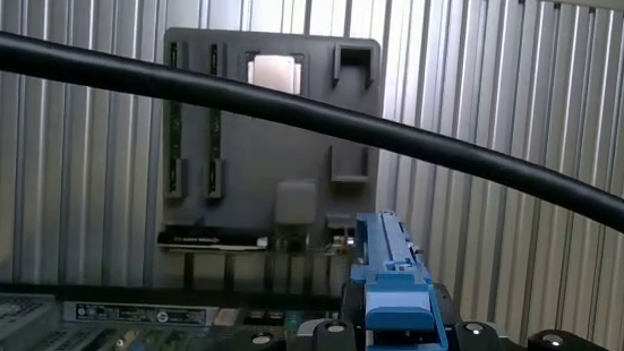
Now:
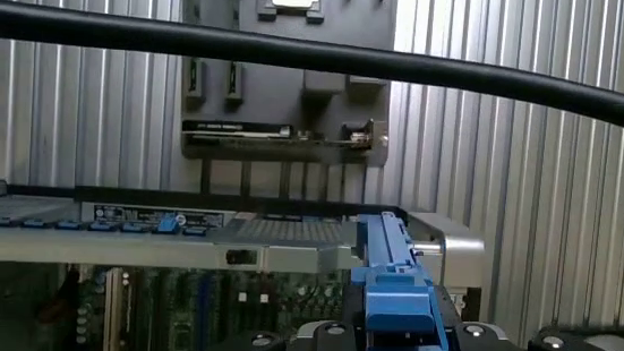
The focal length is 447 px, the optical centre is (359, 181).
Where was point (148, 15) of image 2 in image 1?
[130, 111]
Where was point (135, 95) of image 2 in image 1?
[117, 192]
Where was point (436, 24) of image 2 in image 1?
[425, 109]
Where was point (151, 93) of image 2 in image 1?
[133, 189]
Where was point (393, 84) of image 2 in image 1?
[380, 172]
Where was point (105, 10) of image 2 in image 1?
[87, 108]
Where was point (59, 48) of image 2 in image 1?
[41, 147]
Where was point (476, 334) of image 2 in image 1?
on the gripper
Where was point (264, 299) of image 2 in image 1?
out of view
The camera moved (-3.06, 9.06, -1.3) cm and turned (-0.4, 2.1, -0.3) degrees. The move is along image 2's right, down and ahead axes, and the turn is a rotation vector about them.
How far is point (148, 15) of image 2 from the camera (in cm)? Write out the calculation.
Same point in image 1: (130, 111)
Lens distortion: small
Corrected for the turn = (130, 111) rotated by (0.4, -2.1, 0.3) degrees = (109, 105)
Disparity in y = 105 − 15 = 90 px
Pixels from centre = 105 − 181 = -76 px
Depth = (focal length × move down − pixels from centre × move ahead) / disparity = (447 × 9.06 − (-76) × (-1.3)) / 90 = (4049.82 − 98.8) / 90 = 3951.02 / 90 = 43.9 cm
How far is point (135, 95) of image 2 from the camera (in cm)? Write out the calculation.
Same point in image 1: (117, 192)
Lens distortion: small
Corrected for the turn = (117, 192) rotated by (0.4, -2.1, 0.3) degrees = (95, 188)
Disparity in y = 188 − 95 = 93 px
Pixels from centre = 188 − 181 = 7 px
Depth = (focal length × move down − pixels from centre × move ahead) / disparity = (447 × 9.06 − 7 × (-1.3)) / 93 = (4049.82 − (-9.1)) / 93 = 4058.92 / 93 = 43.6 cm
